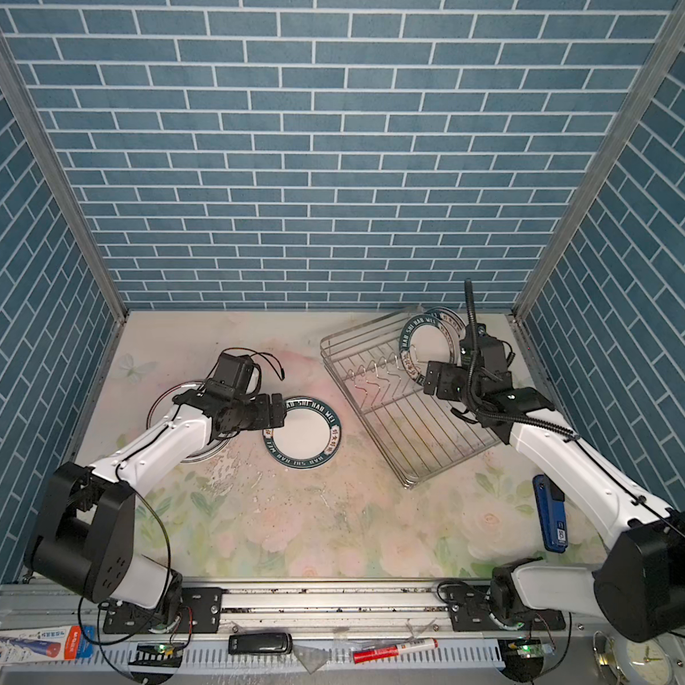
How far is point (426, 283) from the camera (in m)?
1.20
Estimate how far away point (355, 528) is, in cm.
84.8
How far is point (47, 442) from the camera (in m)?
0.92
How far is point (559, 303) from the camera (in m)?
1.09
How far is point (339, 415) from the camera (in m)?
1.00
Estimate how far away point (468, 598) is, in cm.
75.8
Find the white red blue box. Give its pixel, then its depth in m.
(71, 638), 0.710 m
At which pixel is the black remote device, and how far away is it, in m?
(254, 641), 0.738 m
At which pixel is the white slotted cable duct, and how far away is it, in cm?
(472, 653), 71.9 cm
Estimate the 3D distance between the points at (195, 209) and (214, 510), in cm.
69.1
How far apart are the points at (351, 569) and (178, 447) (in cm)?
45.7
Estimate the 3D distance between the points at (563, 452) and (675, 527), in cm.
12.0
